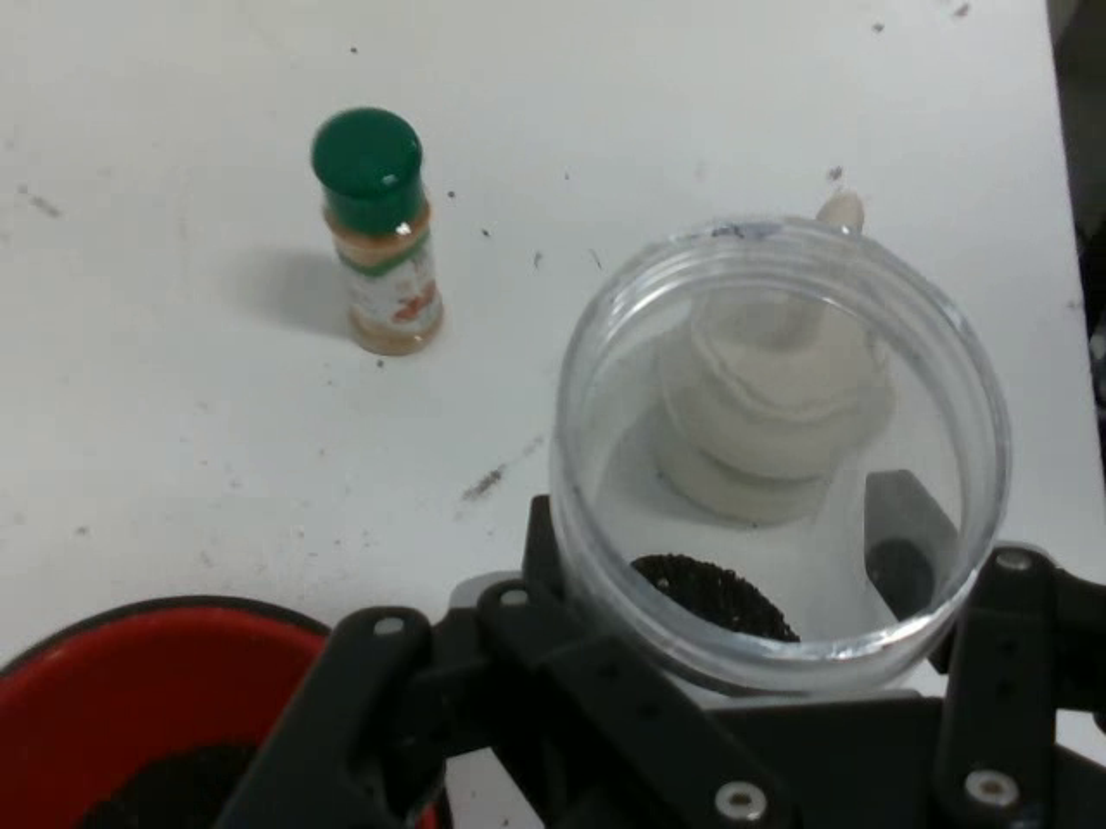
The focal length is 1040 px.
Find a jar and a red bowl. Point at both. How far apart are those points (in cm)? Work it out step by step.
Jar: pixel (367, 154), depth ≈ 34.0 cm
Red bowl: pixel (147, 681), depth ≈ 32.3 cm
Offset across the image ≈ 17.8 cm
Depth offset = 34.0 − 32.3 = 1.7 cm
Total distance = √(offset across the image² + depth offset²) = √(17.8² + 1.7²) = 17.9 cm
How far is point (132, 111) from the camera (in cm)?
47.7
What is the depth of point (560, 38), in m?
0.51
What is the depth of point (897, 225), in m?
0.46
